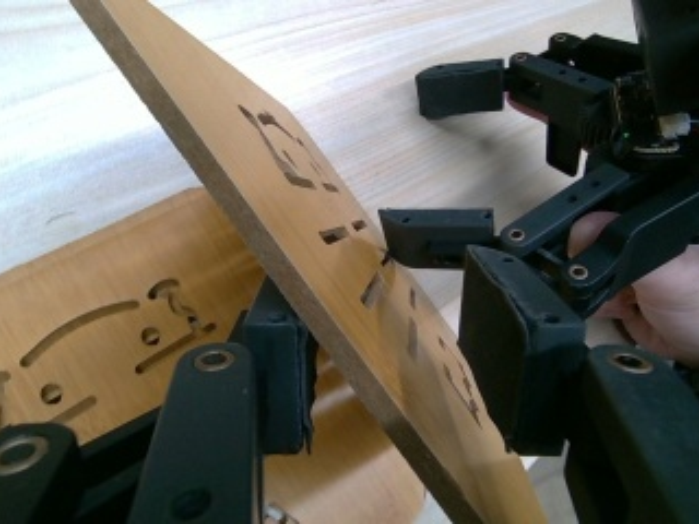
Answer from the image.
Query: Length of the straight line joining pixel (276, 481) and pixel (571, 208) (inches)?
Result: 5.2 inches
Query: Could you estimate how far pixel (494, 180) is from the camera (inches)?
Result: 9.7 inches
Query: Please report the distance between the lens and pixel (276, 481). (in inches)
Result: 6.1 inches
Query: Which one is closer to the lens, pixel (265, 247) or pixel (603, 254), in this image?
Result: Pixel (265, 247)
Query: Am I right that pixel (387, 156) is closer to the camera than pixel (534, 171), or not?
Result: Yes
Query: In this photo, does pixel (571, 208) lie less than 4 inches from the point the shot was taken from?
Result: No
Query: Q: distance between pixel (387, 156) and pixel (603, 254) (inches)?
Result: 4.3 inches
